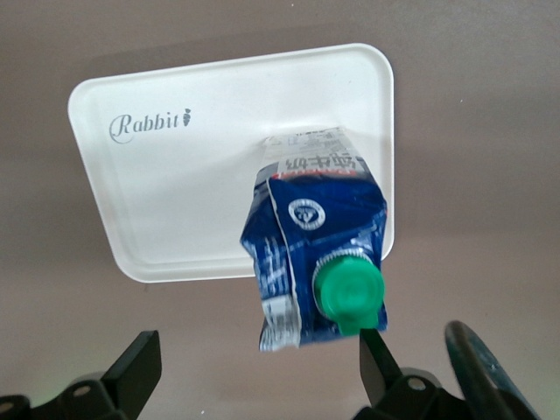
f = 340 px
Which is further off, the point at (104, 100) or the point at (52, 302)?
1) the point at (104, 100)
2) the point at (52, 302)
2
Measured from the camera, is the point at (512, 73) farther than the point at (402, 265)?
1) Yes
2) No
2
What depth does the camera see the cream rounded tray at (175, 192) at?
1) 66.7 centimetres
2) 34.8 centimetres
2
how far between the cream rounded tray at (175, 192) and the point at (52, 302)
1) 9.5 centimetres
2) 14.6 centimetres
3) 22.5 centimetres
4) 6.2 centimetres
3
